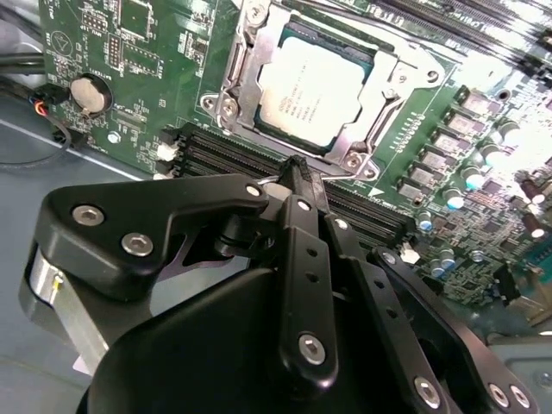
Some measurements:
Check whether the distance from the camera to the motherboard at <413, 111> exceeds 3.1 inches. yes
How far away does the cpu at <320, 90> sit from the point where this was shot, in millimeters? 159
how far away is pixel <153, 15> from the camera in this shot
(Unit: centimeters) 16.3
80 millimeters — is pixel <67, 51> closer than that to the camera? no
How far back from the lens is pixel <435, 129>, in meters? 0.166
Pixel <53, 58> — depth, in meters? 0.188
